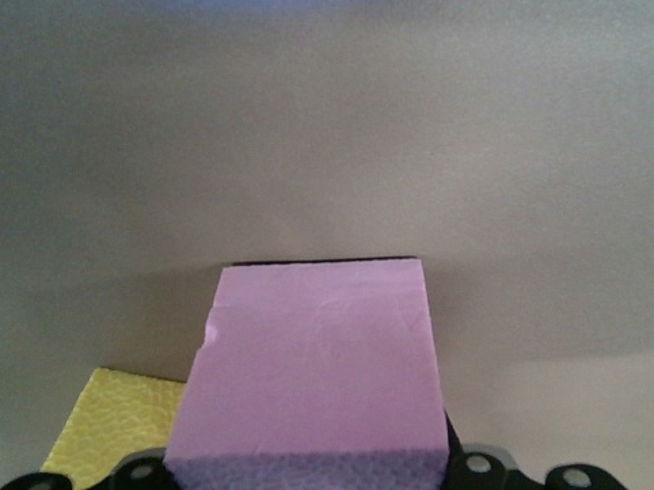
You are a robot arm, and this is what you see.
Operator: What's the z-distance of the pink block at (315, 386) from the camera in cm?
Robot: 12.2 centimetres
Operator: Looking at this photo, what's the depth of point (425, 113) in cm?
Robot: 13.2 centimetres
Operator: If you measured straight from point (107, 392) to point (563, 124) with a ruler, what would you get in cm?
Robot: 16.6 centimetres
Operator: So how far away from us is point (69, 209) in this picture in cm?
Robot: 15.6 centimetres
